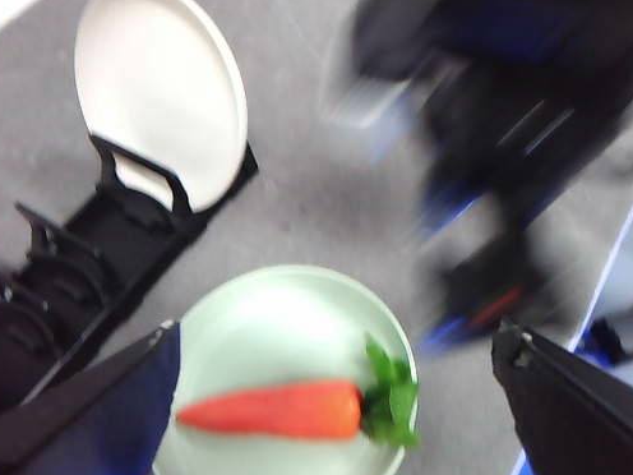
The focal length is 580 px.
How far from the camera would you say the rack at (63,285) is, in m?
Its depth is about 0.523 m.

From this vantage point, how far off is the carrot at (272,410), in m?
That's 0.419 m.

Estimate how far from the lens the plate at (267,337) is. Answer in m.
Estimated at 0.471 m.

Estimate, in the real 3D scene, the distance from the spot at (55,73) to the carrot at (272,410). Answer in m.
Roughly 0.521 m.

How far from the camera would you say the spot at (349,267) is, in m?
0.496 m, roughly.

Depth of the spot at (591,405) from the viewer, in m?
The depth is 0.091 m.

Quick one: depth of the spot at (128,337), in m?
Around 0.502 m.

